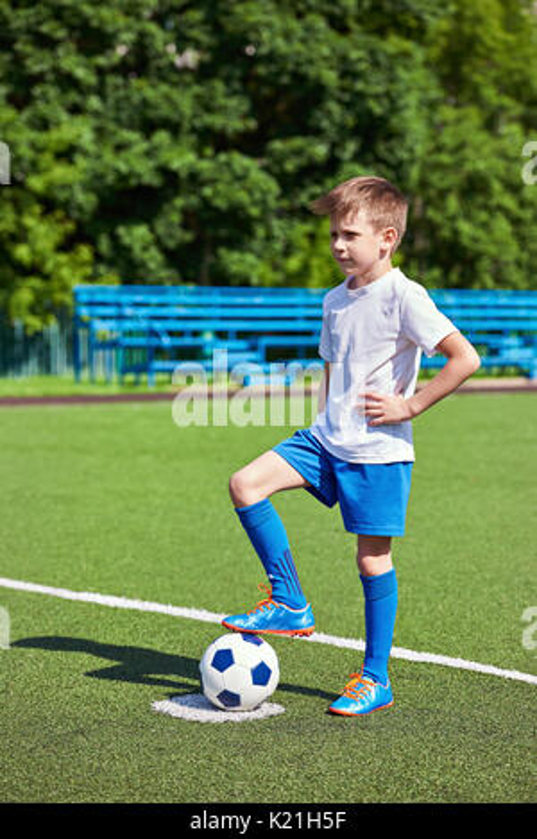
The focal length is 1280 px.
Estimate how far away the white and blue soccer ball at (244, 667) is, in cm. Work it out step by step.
Edges: (199, 673), (280, 673)
Real size ≈ 28.0 cm
Apparent size = 280 - 199 = 81 px
Depth = focal length · real size / apparent size = 1280 · 28.0 / 81 = 442.5 cm
